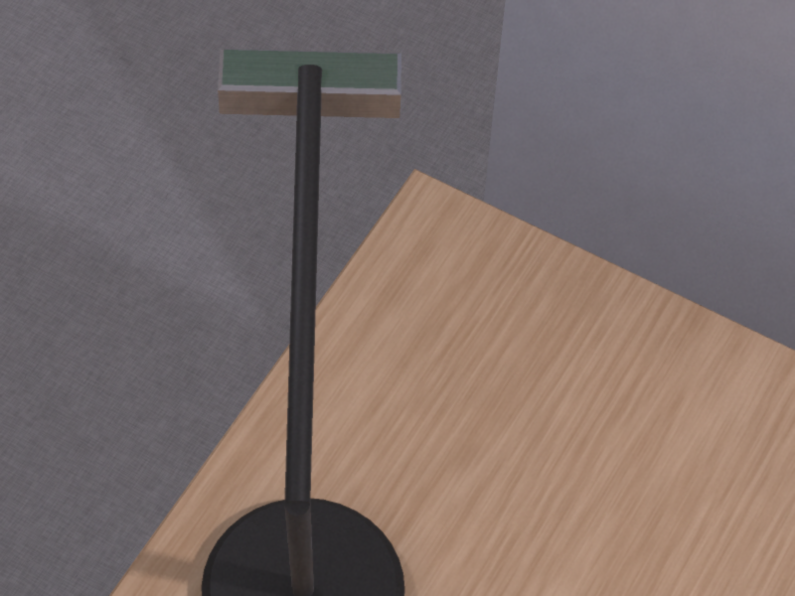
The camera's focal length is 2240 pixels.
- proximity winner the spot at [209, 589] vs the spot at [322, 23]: the spot at [209, 589]
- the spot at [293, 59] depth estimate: 1.11 metres
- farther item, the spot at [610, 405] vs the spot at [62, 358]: the spot at [62, 358]
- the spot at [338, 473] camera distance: 1.30 metres
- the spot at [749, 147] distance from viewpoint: 1.46 metres
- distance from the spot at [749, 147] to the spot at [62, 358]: 1.15 metres
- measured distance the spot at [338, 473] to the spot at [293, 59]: 0.29 metres
